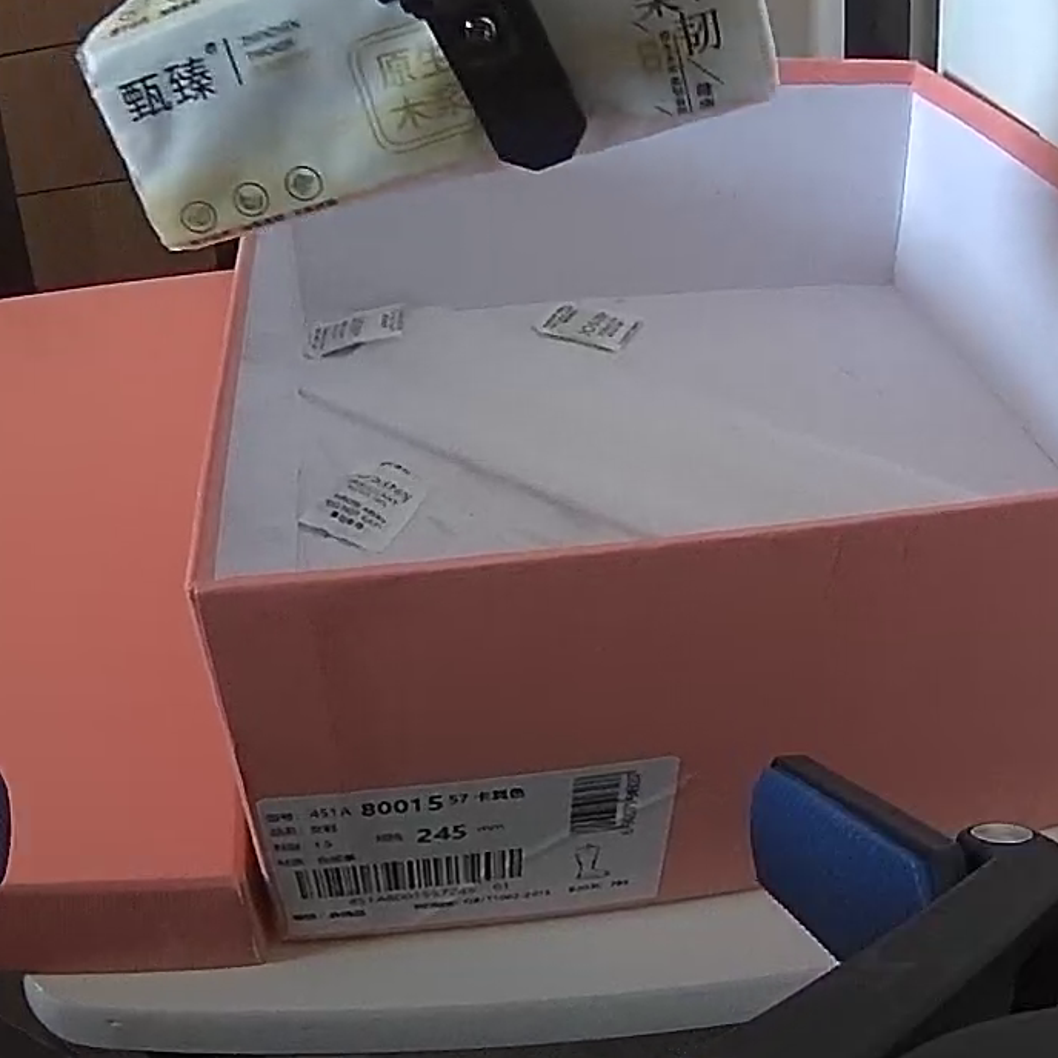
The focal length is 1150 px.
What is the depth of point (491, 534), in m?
0.389
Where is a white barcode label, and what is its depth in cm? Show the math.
Position in the image: (482, 851)
Endpoints: (266, 872), (667, 830)
Size in the image = √((667 − 266)² + (872 − 830)²) = 403 px
Real size ≈ 9.0 cm
Depth = focal length × real size / size in the image = 1150 × 9.0 / 403 = 25.7 cm
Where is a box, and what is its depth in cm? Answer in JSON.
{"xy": [669, 558], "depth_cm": 20.1}
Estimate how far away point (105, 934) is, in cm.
25.3
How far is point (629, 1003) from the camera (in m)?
0.252
